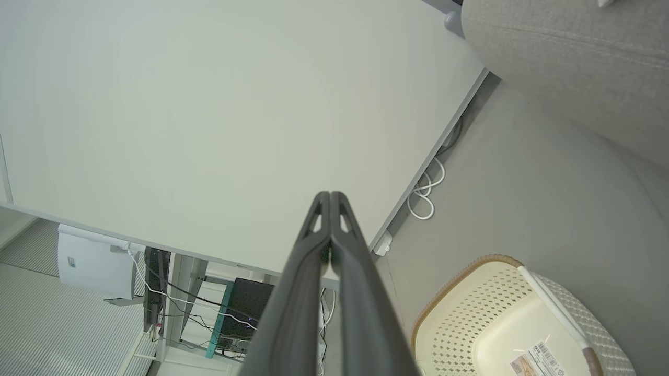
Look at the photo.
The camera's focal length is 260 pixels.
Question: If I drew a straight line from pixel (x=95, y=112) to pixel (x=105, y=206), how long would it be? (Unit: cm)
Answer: 30.4 cm

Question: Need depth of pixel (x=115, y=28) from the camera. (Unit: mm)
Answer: 539 mm

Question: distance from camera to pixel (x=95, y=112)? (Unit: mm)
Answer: 629 mm

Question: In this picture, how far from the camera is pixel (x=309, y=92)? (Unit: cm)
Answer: 64.4 cm

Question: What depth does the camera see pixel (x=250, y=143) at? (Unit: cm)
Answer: 70.4 cm

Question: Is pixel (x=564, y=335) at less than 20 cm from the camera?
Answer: no

